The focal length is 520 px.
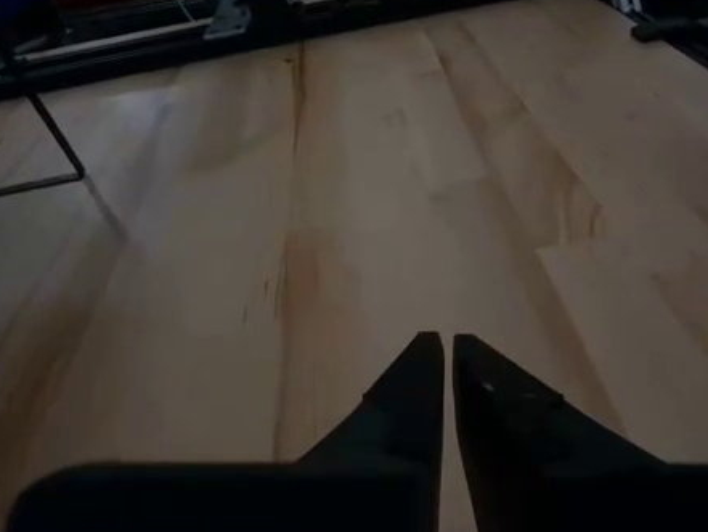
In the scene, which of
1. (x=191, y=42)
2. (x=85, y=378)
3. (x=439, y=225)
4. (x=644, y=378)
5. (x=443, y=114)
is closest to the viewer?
(x=644, y=378)

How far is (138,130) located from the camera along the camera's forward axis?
0.497 metres

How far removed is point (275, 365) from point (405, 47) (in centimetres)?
40.4

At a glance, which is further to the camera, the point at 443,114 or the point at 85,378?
the point at 443,114

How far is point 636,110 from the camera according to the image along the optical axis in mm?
359

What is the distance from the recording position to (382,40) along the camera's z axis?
56.0cm

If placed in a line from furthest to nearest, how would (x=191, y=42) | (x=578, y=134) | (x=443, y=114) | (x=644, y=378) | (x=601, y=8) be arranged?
1. (x=191, y=42)
2. (x=601, y=8)
3. (x=443, y=114)
4. (x=578, y=134)
5. (x=644, y=378)

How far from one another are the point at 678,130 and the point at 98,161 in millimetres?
453

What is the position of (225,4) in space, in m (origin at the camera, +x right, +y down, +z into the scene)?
(-0.150, -0.309, 0.631)

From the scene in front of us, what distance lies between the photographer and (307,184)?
369 mm

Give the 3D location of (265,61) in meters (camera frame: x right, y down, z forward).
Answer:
(-0.094, -0.221, 0.575)

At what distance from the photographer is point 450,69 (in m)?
0.472

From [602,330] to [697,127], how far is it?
0.198 meters

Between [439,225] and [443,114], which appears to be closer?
[439,225]

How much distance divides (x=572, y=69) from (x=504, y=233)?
0.742 ft

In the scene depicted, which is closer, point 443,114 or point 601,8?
point 443,114

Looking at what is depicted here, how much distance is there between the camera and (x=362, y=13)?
59.9cm

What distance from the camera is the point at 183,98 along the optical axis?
0.539 m

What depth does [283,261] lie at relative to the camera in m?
0.310

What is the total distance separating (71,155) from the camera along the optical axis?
0.434 meters

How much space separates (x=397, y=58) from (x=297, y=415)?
1.315 feet

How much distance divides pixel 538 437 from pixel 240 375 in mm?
207

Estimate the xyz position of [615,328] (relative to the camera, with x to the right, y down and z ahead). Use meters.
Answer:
(0.118, 0.028, 0.224)
